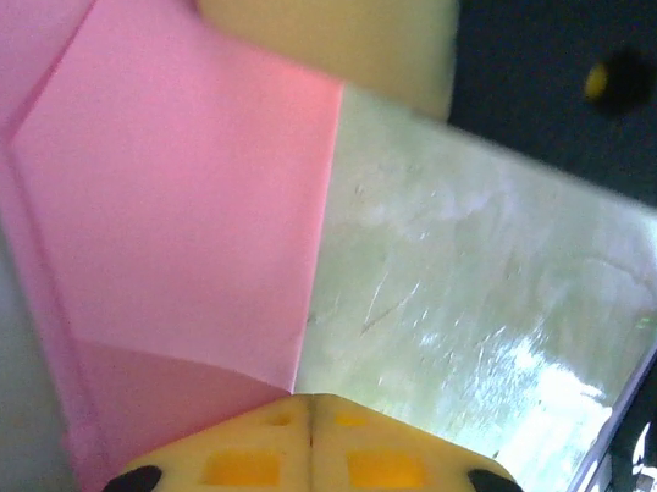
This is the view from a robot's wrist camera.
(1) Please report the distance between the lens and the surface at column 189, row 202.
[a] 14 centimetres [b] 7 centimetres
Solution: b
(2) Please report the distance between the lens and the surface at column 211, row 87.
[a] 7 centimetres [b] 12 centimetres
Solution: a
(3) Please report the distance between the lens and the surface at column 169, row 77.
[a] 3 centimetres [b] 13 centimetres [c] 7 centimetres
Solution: c
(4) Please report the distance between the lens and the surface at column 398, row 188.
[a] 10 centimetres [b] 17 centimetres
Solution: a
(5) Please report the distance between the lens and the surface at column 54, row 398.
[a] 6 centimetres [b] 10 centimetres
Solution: a
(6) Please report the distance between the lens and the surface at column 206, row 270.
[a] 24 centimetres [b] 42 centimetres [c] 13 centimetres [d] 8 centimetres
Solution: d
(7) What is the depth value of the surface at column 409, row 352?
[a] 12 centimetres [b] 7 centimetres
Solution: a
